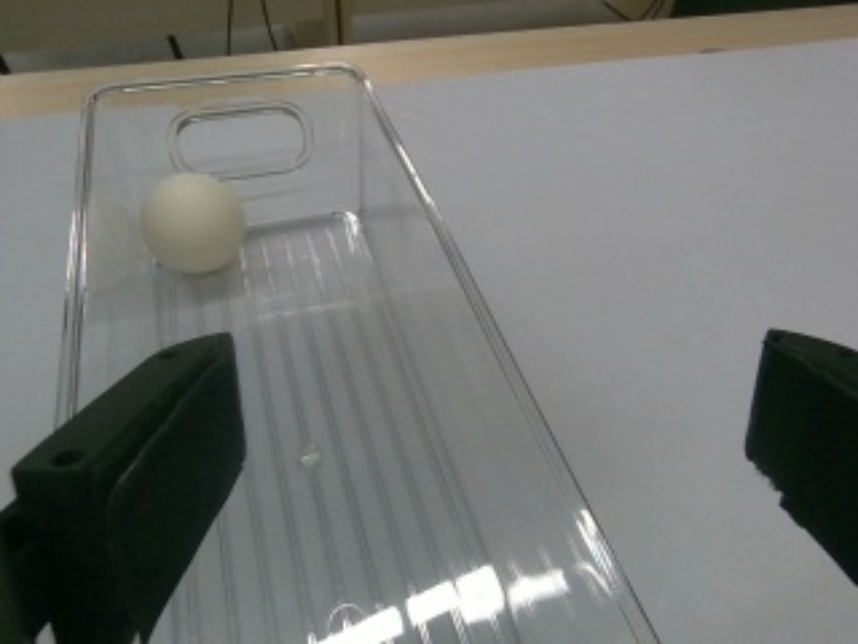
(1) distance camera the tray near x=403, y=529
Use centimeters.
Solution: 18.4 cm
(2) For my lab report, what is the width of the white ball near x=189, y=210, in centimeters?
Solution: 3.8 cm
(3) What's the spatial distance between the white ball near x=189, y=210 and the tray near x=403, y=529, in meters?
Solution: 0.145 m
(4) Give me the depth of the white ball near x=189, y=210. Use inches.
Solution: 8.9 in
